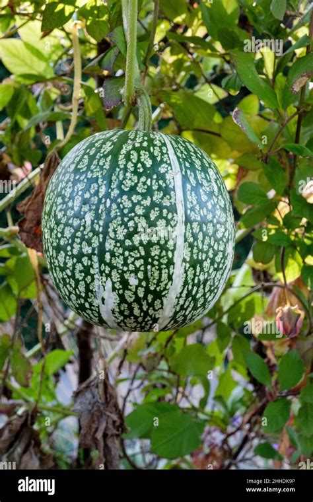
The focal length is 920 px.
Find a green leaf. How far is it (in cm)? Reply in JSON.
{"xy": [253, 78], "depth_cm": 94.5}
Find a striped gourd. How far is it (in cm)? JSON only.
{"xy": [137, 230], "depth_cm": 84.6}
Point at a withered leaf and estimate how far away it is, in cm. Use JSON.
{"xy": [36, 206], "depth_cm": 108.1}
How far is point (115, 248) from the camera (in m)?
0.850
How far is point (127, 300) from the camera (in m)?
0.865
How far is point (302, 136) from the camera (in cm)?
106.1
